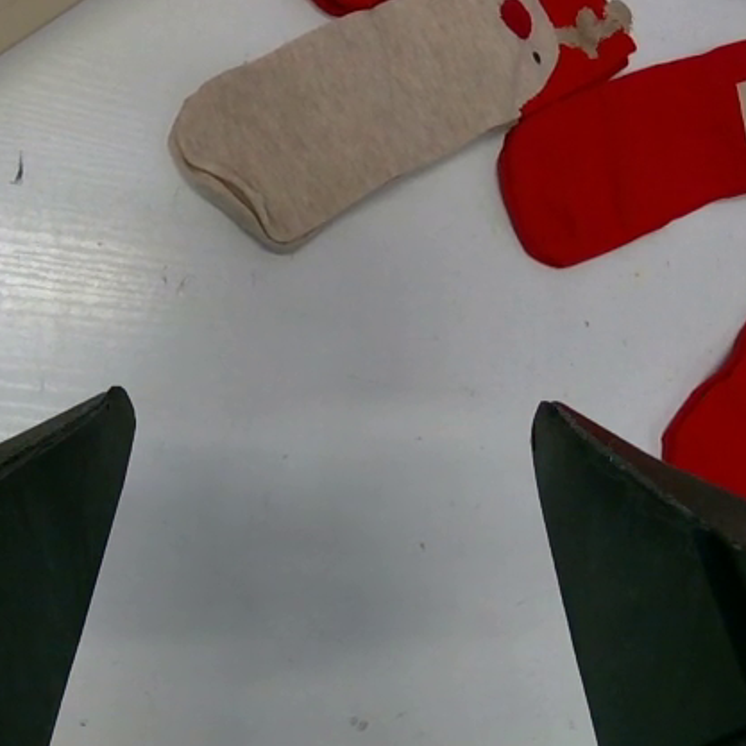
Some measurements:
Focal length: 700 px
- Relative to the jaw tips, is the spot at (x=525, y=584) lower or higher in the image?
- lower
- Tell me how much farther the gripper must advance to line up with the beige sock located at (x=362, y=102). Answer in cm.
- about 20.1 cm
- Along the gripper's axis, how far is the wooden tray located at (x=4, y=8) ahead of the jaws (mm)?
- about 175 mm
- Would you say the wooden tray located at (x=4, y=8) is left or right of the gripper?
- left
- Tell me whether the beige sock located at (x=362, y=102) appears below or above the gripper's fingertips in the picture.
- above
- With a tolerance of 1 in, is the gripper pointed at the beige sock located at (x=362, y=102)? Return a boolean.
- false
